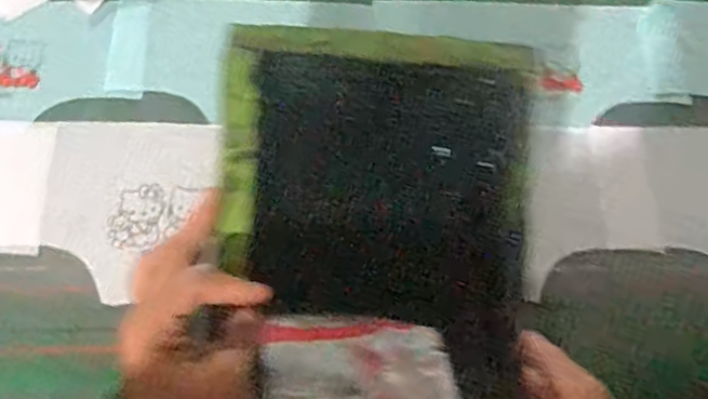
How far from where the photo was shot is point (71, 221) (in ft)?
1.829

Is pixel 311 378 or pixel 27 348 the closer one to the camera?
pixel 311 378

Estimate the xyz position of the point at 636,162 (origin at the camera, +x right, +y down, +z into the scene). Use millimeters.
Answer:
(248, -34, 626)

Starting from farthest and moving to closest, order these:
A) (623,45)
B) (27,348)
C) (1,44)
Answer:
(623,45) → (1,44) → (27,348)

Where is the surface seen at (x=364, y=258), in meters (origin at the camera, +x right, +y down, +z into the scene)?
(0.006, 0.043, 0.511)

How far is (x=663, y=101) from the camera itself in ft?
2.117

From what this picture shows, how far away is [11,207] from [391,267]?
0.320 metres

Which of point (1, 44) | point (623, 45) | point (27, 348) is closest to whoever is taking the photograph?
point (27, 348)

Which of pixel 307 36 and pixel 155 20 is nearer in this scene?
pixel 307 36

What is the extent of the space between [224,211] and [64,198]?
0.613 ft

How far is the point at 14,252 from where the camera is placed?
1.785 ft

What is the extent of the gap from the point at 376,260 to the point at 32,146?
12.43 inches

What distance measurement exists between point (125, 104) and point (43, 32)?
107 millimetres

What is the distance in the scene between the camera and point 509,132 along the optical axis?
0.518m

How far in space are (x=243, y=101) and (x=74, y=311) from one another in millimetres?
222

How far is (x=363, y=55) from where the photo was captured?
49.4 cm

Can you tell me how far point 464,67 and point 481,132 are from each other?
5.0 cm

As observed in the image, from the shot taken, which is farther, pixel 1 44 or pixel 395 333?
pixel 1 44

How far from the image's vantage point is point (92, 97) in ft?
1.953

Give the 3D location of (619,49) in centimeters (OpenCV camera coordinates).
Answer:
(24.8, -14.3, 65.3)

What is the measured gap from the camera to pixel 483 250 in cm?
51.8

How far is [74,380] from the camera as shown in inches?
20.66

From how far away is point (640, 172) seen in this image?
62.3cm
